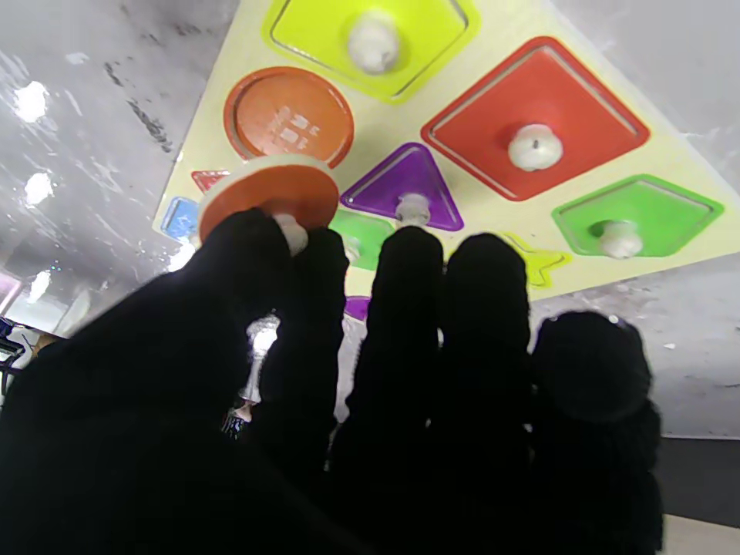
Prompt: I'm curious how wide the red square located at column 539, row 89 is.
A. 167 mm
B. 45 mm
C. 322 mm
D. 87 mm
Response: B.

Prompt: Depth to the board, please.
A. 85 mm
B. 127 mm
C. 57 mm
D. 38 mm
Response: B.

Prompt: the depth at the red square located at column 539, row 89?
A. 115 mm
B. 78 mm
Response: A.

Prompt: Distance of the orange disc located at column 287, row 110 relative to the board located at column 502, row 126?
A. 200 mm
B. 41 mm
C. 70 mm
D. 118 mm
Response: C.

